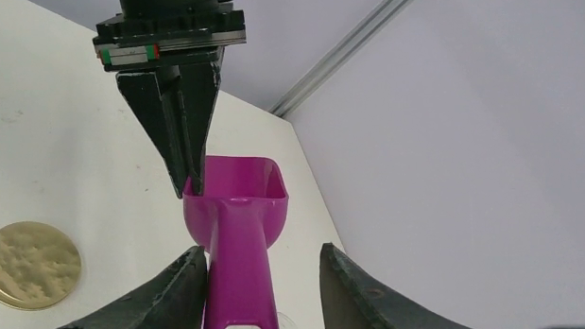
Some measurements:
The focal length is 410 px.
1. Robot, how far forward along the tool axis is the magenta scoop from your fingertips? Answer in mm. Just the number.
16
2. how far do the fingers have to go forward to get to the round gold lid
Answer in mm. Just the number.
112
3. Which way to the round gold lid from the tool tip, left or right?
left
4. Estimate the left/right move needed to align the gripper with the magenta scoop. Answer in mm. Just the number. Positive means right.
-10
